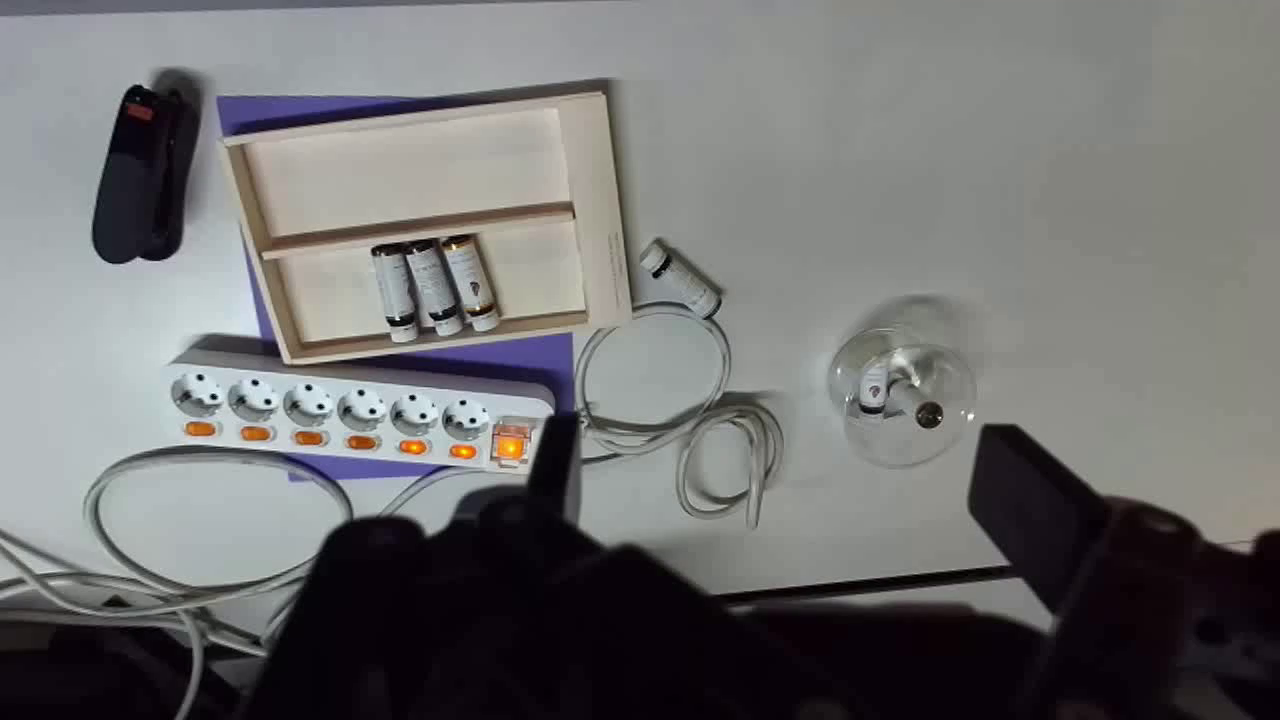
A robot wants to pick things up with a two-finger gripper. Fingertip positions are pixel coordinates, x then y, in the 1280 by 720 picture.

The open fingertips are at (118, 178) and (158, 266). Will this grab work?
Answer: No

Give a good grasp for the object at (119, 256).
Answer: [[86, 166], [202, 202]]

